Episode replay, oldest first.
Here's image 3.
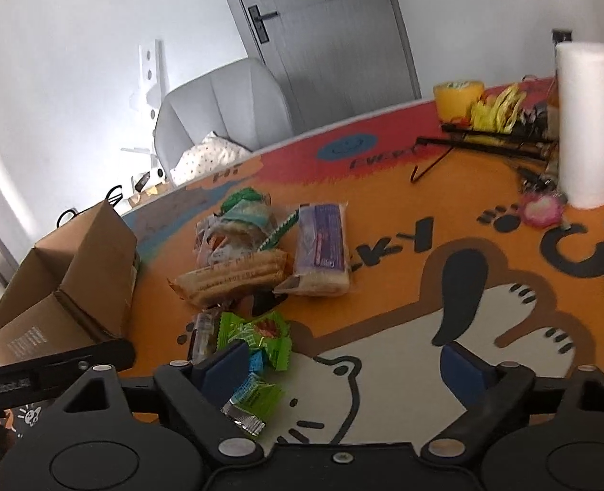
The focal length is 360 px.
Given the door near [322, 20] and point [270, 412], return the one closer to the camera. Point [270, 412].
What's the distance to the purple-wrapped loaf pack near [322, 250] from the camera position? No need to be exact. 28cm.
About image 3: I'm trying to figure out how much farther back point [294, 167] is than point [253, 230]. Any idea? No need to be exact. 21cm.
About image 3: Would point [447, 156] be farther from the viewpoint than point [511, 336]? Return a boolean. True
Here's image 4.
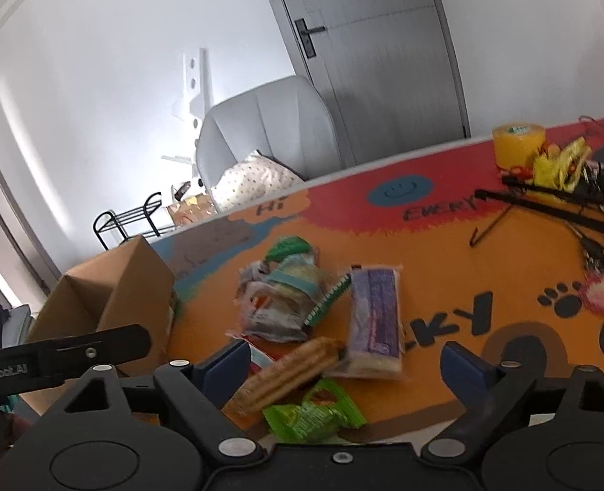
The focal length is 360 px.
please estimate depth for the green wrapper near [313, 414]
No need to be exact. 22cm.
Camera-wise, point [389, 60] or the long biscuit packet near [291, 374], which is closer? The long biscuit packet near [291, 374].
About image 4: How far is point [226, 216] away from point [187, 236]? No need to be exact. 8cm.
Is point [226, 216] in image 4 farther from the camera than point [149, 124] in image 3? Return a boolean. False
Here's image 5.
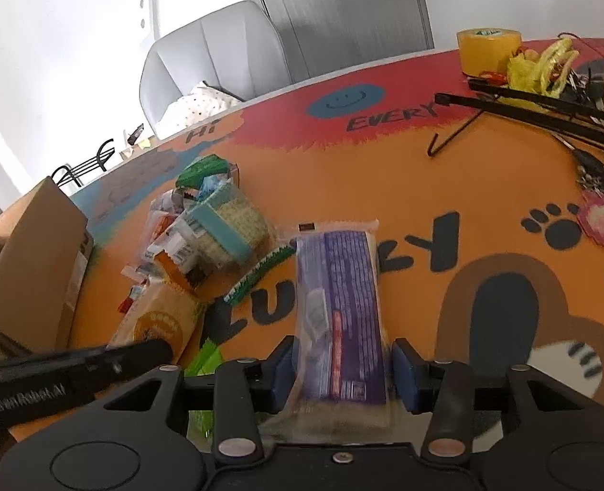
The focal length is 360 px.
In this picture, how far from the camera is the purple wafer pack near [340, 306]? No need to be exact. 14cm.
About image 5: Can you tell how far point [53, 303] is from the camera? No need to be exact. 26cm.
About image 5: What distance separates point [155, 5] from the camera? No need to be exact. 149cm.
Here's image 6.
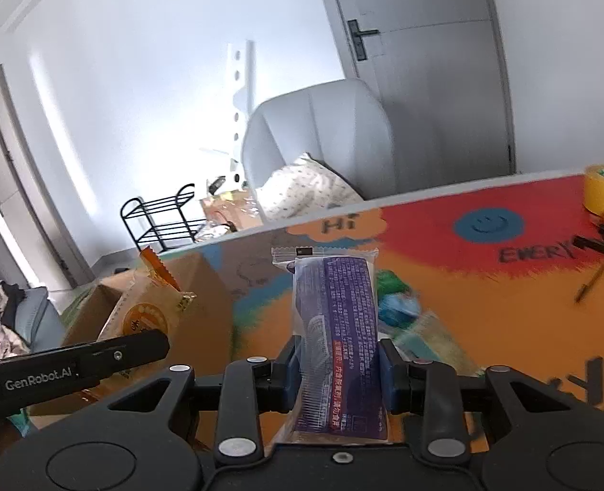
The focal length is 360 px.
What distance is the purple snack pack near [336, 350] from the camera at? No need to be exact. 13cm.
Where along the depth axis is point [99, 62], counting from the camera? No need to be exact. 190cm.
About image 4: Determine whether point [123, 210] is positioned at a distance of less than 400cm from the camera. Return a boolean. True
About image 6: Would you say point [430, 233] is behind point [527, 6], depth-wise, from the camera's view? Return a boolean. False
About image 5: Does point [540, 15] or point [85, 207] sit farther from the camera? Point [540, 15].
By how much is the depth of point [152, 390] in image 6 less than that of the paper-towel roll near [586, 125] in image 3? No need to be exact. 13cm.
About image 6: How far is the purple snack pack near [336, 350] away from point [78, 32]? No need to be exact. 276cm.
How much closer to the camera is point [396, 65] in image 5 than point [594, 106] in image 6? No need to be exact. 35cm.
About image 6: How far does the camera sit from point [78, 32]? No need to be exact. 178cm.
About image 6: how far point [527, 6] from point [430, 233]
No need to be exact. 137cm.
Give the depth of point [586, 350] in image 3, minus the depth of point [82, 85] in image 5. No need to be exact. -157cm.
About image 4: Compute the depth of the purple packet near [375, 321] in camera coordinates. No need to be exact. 26cm.
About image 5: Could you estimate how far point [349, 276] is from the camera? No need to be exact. 14cm.
